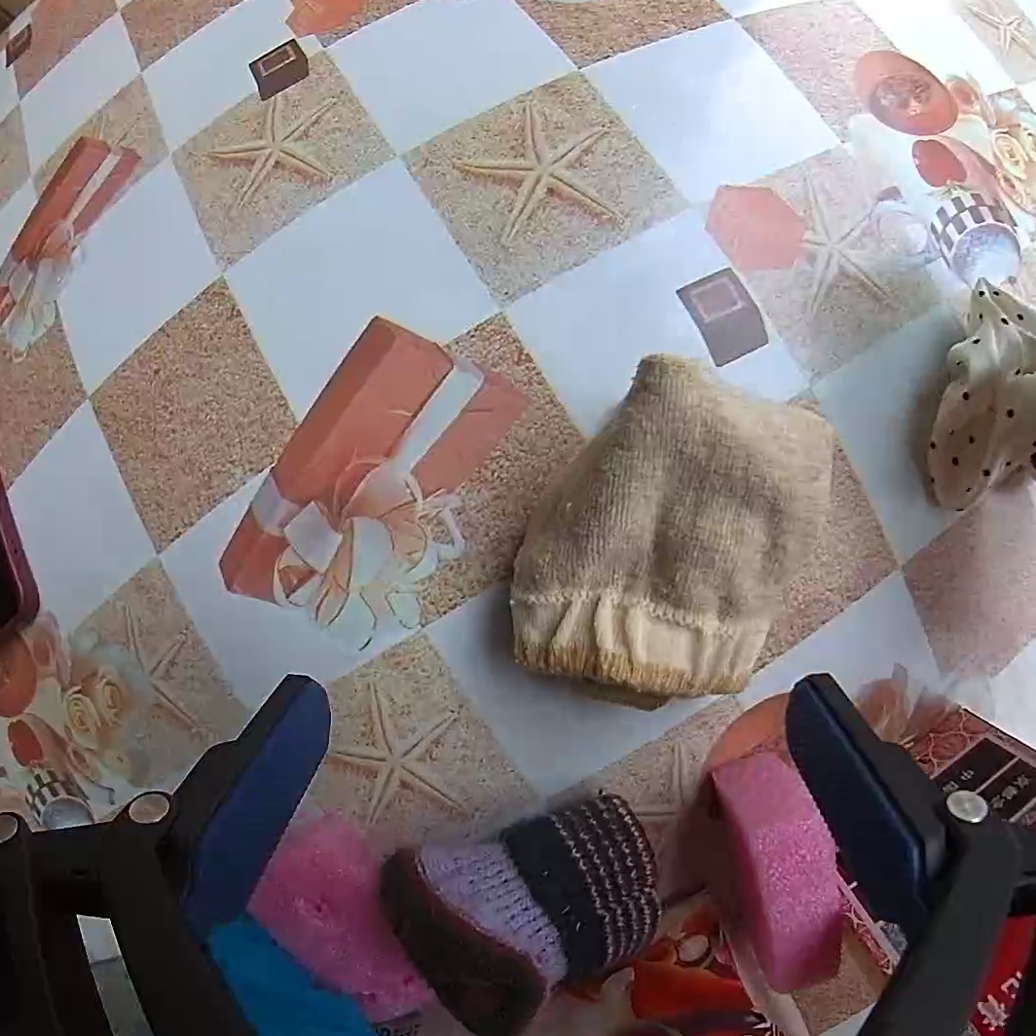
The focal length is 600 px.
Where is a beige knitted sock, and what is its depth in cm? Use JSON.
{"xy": [654, 562], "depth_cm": 12.7}
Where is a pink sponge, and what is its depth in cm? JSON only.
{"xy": [778, 888], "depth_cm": 12.8}
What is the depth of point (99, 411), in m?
0.16
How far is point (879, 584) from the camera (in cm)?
16.8
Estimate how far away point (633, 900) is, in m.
0.14
